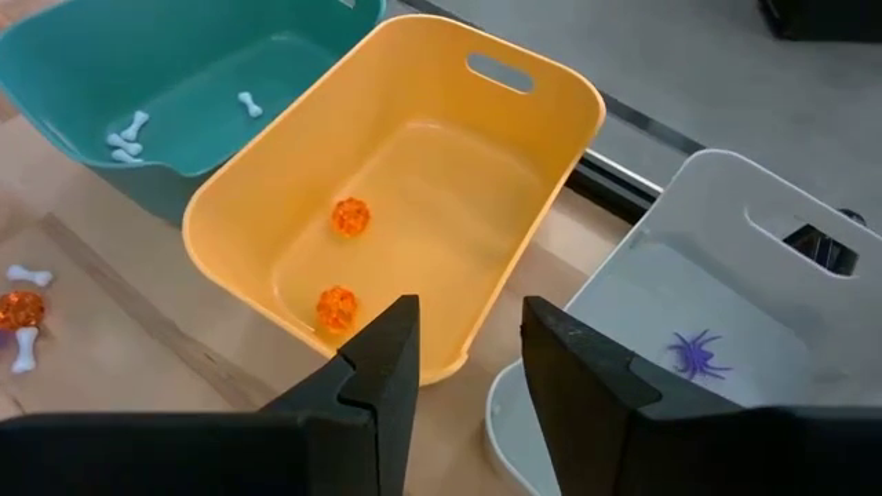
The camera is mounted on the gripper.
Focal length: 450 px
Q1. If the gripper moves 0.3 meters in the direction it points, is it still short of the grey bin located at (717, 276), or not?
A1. no

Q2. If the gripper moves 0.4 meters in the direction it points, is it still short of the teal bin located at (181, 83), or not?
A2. no

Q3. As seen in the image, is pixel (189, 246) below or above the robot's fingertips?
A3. above

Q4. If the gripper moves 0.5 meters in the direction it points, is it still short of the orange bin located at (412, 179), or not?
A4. no

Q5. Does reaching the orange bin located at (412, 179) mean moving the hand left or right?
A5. left

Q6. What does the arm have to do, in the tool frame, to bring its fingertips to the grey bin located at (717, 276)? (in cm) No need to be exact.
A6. right by 16 centimeters; down by 6 centimeters; forward by 16 centimeters

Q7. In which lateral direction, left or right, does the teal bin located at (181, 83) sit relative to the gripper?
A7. left

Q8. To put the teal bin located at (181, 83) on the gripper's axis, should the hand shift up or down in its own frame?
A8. up

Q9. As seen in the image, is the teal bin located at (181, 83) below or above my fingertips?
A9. above

